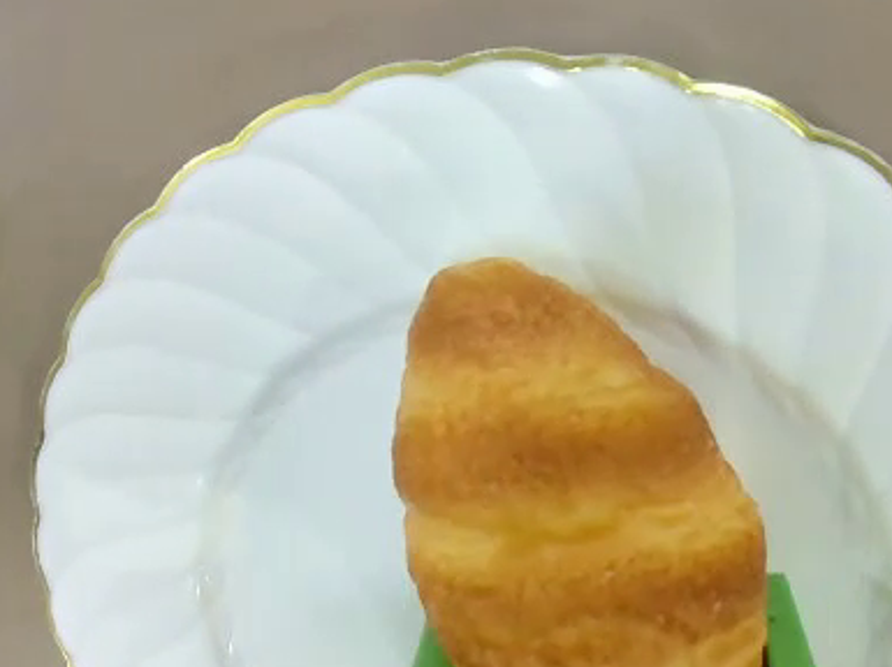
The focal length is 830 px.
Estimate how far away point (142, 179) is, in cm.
15.0
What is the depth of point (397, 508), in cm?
15.8
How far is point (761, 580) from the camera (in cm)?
11.5
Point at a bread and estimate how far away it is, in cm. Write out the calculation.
Pixel: (573, 529)
Edge pixels: (424, 610), (765, 558)
Apparent size = sqrt((765 - 424)^2 + (610 - 558)^2) = 345 px
Real size ≈ 4.9 cm
Distance = focal length * real size / apparent size = 830 * 4.9 / 345 = 11.8 cm
